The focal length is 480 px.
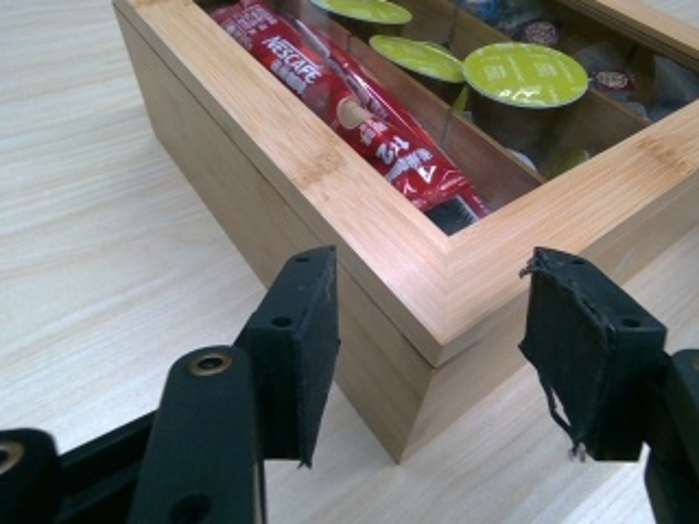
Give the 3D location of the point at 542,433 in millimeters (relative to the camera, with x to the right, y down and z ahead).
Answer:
(76, 67, 179)

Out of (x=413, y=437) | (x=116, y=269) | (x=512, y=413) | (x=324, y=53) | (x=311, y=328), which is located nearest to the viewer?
(x=311, y=328)

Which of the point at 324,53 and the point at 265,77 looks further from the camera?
the point at 324,53

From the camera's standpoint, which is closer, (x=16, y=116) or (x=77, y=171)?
(x=77, y=171)

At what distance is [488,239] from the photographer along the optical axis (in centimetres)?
12.5

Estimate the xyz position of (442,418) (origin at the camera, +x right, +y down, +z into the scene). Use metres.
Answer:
(0.032, 0.054, 0.161)

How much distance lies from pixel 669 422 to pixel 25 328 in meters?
0.23

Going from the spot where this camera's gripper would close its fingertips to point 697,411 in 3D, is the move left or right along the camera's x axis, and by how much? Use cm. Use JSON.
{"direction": "right", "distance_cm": 2.1}

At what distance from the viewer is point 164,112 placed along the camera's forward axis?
23.9cm

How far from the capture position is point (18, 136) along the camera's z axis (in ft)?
0.92

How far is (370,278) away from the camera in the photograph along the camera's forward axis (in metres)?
0.12

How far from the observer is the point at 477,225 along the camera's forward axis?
0.13 meters

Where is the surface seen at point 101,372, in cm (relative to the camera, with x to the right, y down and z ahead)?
(-9.5, 4.3, 19.2)

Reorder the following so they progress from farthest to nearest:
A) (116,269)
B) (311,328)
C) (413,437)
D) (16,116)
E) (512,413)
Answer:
(16,116) > (116,269) > (512,413) > (413,437) > (311,328)

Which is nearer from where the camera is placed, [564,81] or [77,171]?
[564,81]

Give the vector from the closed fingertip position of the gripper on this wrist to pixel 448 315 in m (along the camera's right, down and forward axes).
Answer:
(0.003, 0.005, -0.001)

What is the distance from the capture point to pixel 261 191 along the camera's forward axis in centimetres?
16.4

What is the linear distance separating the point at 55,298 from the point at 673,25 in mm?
318

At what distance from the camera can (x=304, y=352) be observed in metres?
0.07

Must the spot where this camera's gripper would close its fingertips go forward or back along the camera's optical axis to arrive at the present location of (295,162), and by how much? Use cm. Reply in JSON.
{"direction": "forward", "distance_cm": 3.0}

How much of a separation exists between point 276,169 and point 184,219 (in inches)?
4.68

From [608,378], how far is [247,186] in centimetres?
13.9

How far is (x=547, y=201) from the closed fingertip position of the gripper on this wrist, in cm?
5.1

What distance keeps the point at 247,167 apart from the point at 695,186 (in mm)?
171

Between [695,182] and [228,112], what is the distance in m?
0.16

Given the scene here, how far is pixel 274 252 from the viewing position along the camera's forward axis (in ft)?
0.60

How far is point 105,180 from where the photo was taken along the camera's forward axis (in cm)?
26.1
